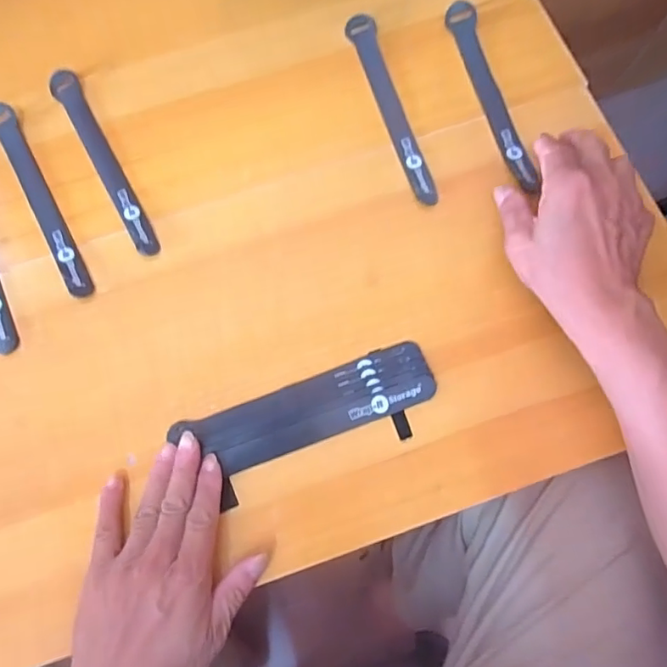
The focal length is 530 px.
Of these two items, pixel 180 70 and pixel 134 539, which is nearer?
pixel 134 539

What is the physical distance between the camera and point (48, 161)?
45.4cm

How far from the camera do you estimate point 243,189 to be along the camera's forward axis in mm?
448

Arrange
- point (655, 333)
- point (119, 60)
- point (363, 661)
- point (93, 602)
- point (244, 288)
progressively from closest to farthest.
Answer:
1. point (93, 602)
2. point (655, 333)
3. point (244, 288)
4. point (119, 60)
5. point (363, 661)

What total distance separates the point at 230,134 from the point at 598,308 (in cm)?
32.6

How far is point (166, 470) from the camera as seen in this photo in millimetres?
356

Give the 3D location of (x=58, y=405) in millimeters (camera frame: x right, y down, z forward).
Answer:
(-211, 55, 386)

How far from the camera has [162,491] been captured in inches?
13.78

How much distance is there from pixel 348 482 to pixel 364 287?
157mm

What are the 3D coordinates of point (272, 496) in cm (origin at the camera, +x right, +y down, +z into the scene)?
(-4.5, 12.0, 37.1)

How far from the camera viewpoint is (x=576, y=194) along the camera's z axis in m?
0.375

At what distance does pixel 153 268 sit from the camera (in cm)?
42.8

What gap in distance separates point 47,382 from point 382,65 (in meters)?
0.394

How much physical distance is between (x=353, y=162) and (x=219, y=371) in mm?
214

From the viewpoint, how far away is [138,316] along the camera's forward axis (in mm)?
414

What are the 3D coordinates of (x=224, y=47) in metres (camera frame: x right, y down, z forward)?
(-0.102, -0.259, 0.501)

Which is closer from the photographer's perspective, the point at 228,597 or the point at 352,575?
the point at 228,597

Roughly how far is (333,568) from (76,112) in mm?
721

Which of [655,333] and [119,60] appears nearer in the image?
[655,333]

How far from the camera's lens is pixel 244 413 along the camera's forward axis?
0.393m

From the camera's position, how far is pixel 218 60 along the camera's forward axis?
1.630 ft

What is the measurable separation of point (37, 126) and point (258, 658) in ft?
2.403

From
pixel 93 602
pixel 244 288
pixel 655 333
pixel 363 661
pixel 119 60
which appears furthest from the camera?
pixel 363 661
